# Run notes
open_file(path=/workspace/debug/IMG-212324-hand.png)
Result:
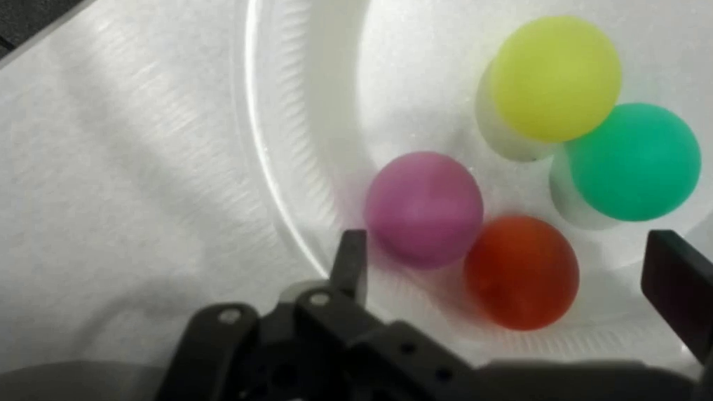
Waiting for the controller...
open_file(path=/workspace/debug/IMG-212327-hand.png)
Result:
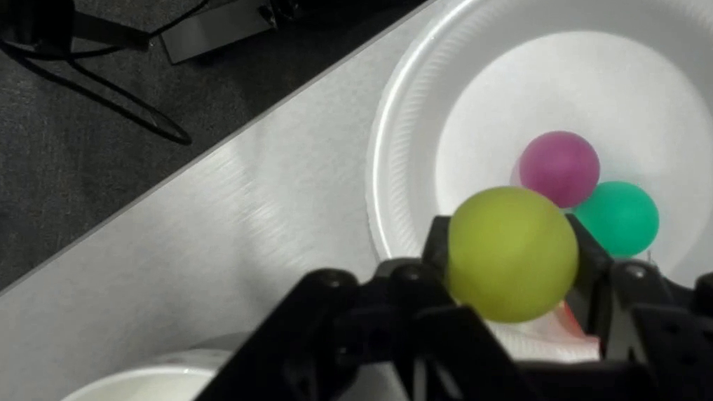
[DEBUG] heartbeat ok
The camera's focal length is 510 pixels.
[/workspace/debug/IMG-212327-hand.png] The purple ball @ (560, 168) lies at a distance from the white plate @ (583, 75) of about 6.1 cm.
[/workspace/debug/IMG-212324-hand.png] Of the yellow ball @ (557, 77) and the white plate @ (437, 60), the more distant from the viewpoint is the white plate.
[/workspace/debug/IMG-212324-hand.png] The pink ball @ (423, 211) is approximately 3.8 cm in width.
